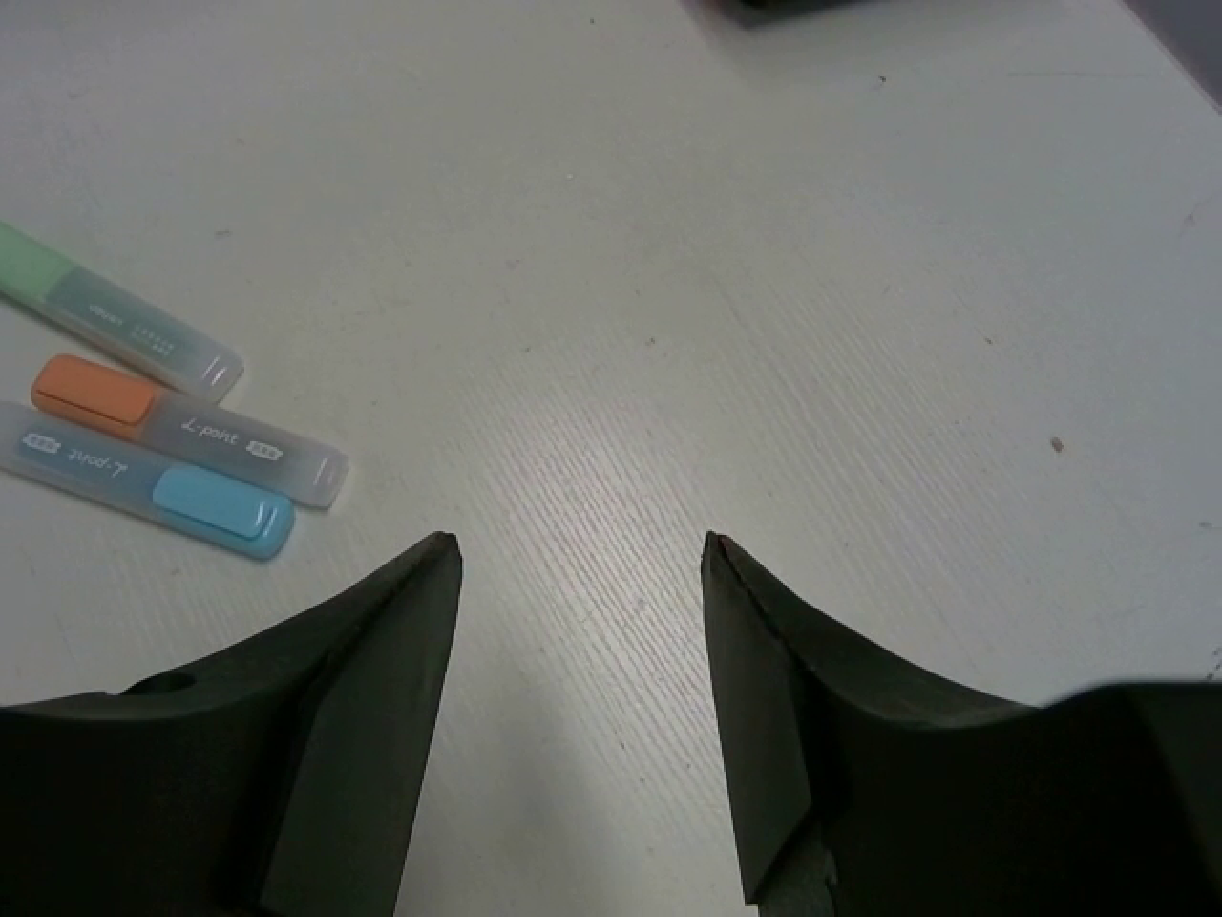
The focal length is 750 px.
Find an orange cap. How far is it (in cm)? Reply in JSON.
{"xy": [96, 396], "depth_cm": 27.2}
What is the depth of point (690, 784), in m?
0.270
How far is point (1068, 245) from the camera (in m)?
0.367
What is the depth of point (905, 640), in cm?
29.6
